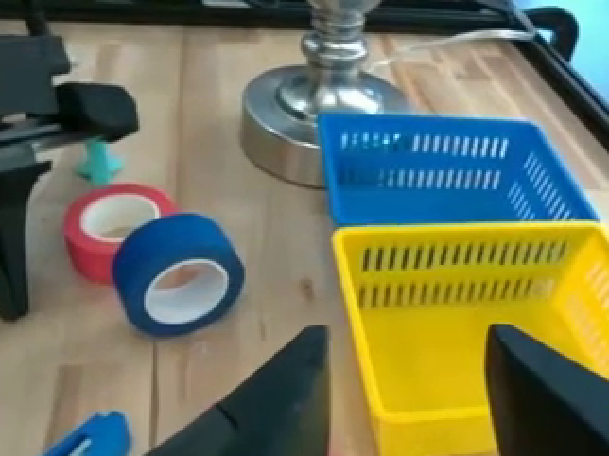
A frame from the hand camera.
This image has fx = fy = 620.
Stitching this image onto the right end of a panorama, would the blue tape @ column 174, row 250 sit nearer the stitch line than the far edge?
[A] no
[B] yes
[B] yes
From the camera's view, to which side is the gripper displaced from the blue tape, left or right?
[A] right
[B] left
[A] right
